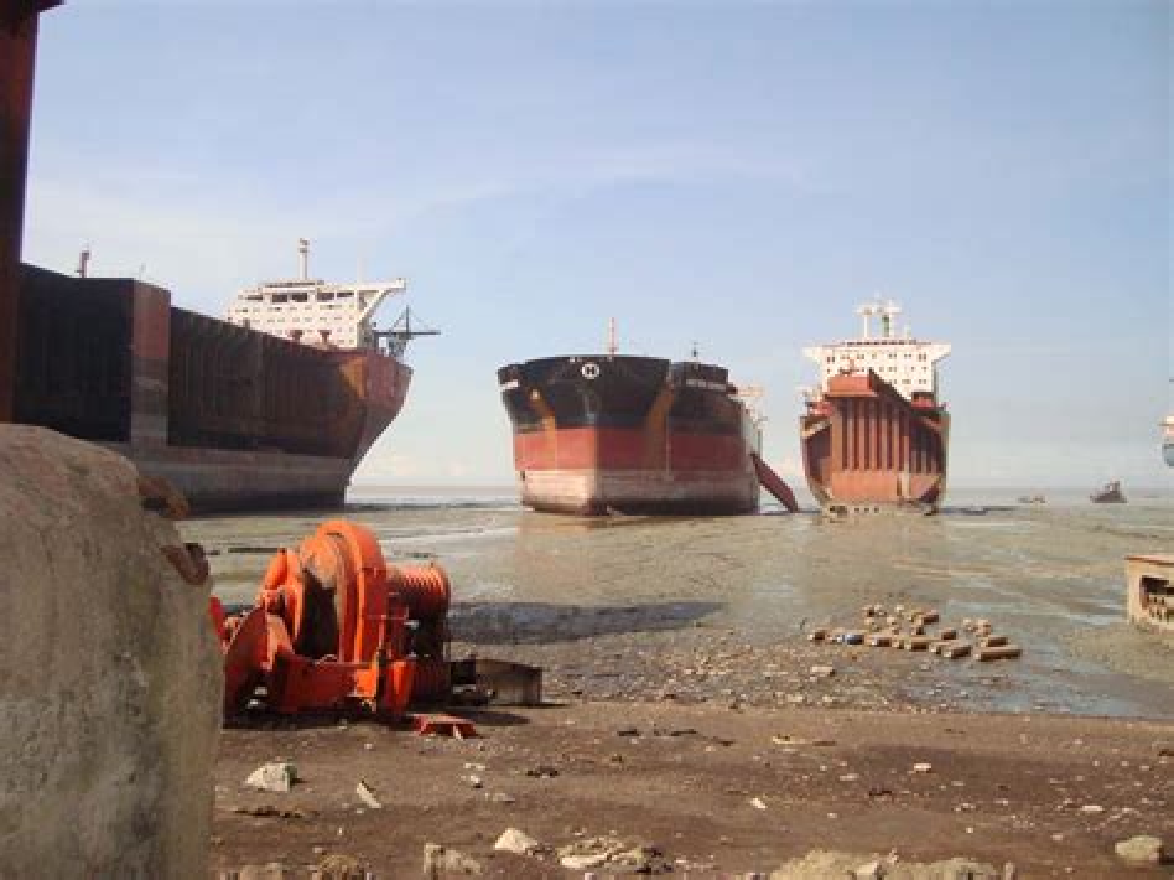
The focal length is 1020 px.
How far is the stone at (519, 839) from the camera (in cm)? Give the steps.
Edge pixels: (495, 840), (541, 847)
True size ≈ 17.3 cm
Apparent size = sqrt((541 - 495)^2 + (847 - 840)^2) = 47 px
Distance from the camera = focal length * true size / apparent size = 1020 * 17.3 / 47 = 375.4 cm
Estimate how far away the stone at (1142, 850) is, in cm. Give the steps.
Edge pixels: (1113, 850), (1166, 850)
True size ≈ 19.8 cm
Apparent size = 1166 - 1113 = 53 px
Distance from the camera = focal length * true size / apparent size = 1020 * 19.8 / 53 = 381.1 cm
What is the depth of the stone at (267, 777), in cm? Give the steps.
Edge pixels: (244, 778), (299, 778)
True size ≈ 24.8 cm
Apparent size = 299 - 244 = 55 px
Distance from the camera = focal length * true size / apparent size = 1020 * 24.8 / 55 = 459.9 cm
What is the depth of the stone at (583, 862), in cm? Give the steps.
Edge pixels: (559, 862), (606, 860)
True size ≈ 17.1 cm
Apparent size = sqrt((606 - 559)^2 + (862 - 860)^2) = 47 px
Distance from the camera = focal length * true size / apparent size = 1020 * 17.1 / 47 = 371.1 cm
